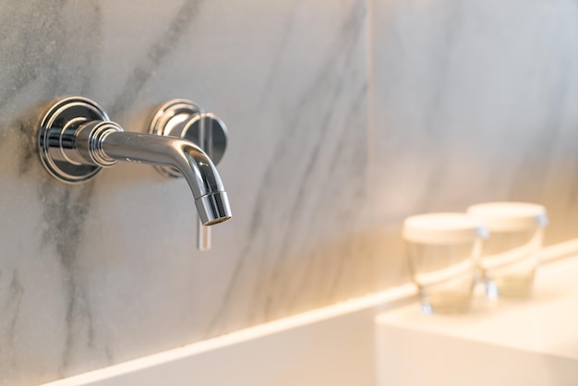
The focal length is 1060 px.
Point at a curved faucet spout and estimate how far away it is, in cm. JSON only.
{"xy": [178, 161], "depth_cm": 74.0}
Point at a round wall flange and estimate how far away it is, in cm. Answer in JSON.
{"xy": [65, 138], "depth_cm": 79.3}
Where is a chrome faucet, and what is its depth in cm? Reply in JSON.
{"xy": [108, 145], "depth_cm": 77.3}
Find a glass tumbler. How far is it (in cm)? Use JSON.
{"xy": [443, 259], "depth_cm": 103.6}
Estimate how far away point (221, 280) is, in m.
0.943
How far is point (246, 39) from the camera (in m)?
0.943
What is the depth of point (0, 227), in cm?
78.4
